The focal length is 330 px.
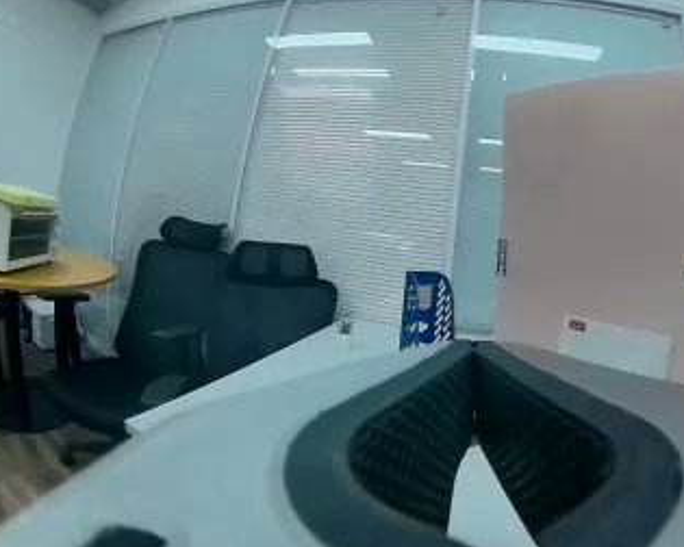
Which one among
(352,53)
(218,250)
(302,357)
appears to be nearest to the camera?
(302,357)

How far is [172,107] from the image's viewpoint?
2.347 meters

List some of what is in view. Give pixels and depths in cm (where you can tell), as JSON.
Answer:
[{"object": "file holder", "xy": [422, 307], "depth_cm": 93.6}, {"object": "folder", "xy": [650, 209]}]

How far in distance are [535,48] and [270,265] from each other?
1.776 m

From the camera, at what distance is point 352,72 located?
1.684 metres

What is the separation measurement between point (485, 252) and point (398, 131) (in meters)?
0.772

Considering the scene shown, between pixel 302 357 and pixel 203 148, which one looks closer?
pixel 302 357

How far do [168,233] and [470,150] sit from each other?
175.7 centimetres

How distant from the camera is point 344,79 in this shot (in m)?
1.707

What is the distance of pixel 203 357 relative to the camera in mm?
1673

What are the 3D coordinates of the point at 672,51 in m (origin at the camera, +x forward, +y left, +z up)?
(0.883, -1.732, 1.152)

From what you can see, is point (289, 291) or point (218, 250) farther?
point (218, 250)

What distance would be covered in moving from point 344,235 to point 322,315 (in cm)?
41.1

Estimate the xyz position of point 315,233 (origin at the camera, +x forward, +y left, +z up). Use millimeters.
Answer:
(1815, 140, 207)

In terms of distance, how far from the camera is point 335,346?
1296 mm

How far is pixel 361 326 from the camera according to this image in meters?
1.603

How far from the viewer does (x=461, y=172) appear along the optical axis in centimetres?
145.5

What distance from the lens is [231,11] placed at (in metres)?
2.126
